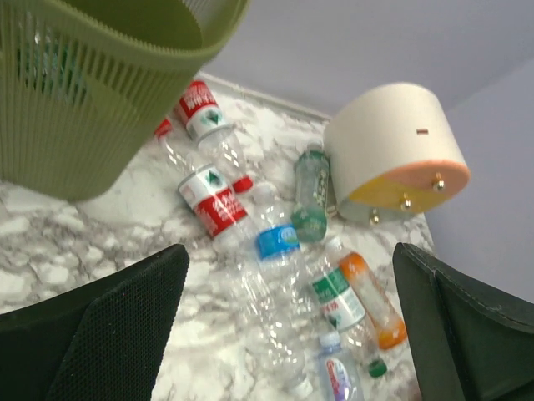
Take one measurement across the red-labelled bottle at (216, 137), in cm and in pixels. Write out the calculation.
Actual size ≈ 6.4 cm
Edge pixels: (199, 149), (233, 127)
Size in the image = √((233 − 199)² + (149 − 127)²) = 40 px
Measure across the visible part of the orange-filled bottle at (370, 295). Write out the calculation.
Actual size ≈ 18.7 cm
Edge pixels: (345, 248), (397, 344)
Size in the image = √((397 − 345)² + (344 − 248)²) = 109 px
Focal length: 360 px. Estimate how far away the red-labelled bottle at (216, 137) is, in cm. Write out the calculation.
Depth = focal length × actual size ÷ size in the image = 360 × 6.4 ÷ 40 = 57.6 cm
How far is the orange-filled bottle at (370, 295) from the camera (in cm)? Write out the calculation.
Depth = focal length × actual size ÷ size in the image = 360 × 18.7 ÷ 109 = 61.8 cm
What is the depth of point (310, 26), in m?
0.631
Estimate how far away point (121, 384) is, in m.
0.095
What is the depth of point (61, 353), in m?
0.072
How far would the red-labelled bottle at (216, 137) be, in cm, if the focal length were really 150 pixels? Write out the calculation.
Depth = focal length × actual size ÷ size in the image = 150 × 6.4 ÷ 40 = 24.0 cm
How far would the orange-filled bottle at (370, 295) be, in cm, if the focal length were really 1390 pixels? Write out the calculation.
Depth = focal length × actual size ÷ size in the image = 1390 × 18.7 ÷ 109 = 238.5 cm
